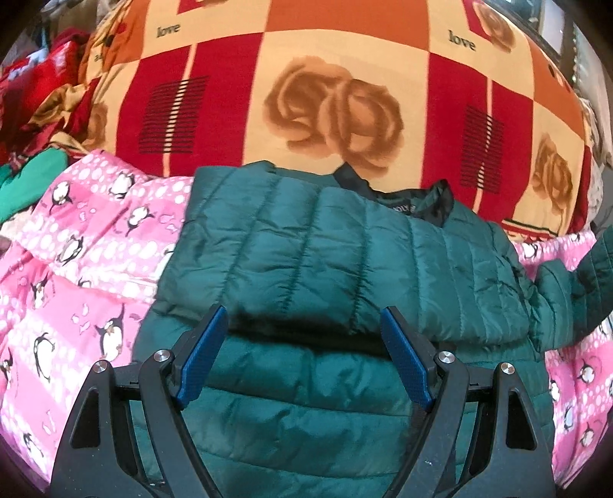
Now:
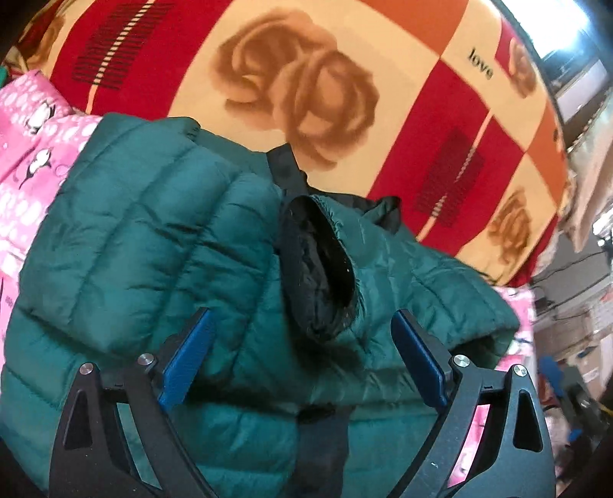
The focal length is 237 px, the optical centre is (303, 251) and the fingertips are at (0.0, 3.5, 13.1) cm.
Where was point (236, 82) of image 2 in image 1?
[289, 126]
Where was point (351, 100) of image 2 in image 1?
[379, 114]
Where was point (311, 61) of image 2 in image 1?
[338, 93]
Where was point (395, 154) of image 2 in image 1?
[429, 145]
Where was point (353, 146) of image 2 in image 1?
[395, 150]
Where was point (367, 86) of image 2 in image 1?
[386, 98]
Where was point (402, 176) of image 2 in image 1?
[441, 161]
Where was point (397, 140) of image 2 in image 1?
[426, 133]
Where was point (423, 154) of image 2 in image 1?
[451, 137]
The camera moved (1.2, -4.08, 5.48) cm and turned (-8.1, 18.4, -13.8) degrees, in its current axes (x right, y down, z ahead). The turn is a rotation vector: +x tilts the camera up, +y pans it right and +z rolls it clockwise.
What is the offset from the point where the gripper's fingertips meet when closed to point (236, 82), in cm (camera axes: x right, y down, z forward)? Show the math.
In image 1: (289, 126)
Lens distortion: too large to triangulate
Estimated depth ≈ 20.1 cm
Right of the camera ≈ -7.3 cm
Down from the camera ≈ -18.3 cm
From the fingertips = (right, down, depth) − fingertips = (-7.3, -18.3, 20.1) − (0.0, 3.5, 13.1) = (-7.3, -21.8, 7.0) cm
Is that point where the fingertips would close? no
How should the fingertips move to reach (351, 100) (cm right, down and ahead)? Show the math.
In image 1: (379, 114)
Lens distortion: too large to triangulate
Estimated depth ≈ 22.8 cm
Right of the camera ≈ 5.5 cm
Down from the camera ≈ -17.4 cm
From the fingertips = (right, down, depth) − fingertips = (5.5, -17.4, 22.8) − (0.0, 3.5, 13.1) = (5.5, -20.9, 9.7) cm
Is that point where the fingertips would close? no
